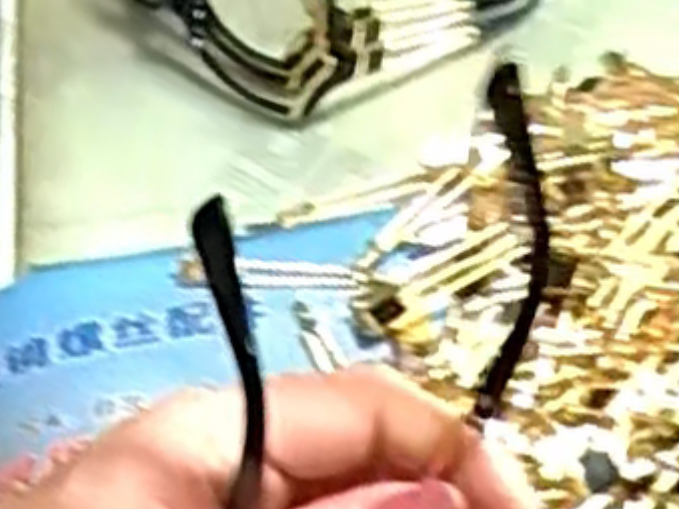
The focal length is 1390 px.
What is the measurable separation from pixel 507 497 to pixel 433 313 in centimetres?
12.3

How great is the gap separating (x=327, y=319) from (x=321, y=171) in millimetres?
67

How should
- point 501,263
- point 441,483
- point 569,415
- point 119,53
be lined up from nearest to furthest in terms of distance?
point 441,483 → point 569,415 → point 501,263 → point 119,53

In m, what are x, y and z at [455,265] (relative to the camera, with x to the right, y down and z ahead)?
(0.034, 0.003, 0.407)

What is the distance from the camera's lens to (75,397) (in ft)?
1.257

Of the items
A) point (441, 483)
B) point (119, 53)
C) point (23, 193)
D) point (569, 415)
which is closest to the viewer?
point (441, 483)

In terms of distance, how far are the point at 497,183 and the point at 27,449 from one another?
0.158 m

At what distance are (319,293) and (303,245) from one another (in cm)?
2.5

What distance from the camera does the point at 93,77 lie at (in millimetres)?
500

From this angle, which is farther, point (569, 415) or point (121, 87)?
point (121, 87)

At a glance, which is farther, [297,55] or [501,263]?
[297,55]

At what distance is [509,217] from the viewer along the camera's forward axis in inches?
16.15

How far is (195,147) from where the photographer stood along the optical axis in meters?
0.469

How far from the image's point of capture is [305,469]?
0.289 metres

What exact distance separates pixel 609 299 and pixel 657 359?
0.024 m

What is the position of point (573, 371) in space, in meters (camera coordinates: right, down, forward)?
(0.062, 0.031, 0.370)

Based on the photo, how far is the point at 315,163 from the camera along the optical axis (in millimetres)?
453

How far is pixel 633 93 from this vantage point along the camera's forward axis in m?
0.452

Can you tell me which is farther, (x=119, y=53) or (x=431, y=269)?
(x=119, y=53)

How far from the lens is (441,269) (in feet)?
1.333

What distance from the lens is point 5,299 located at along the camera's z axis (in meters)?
0.424

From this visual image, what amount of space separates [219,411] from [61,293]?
0.490ft

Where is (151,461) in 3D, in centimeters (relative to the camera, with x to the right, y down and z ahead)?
(-3.8, 4.1, 28.1)
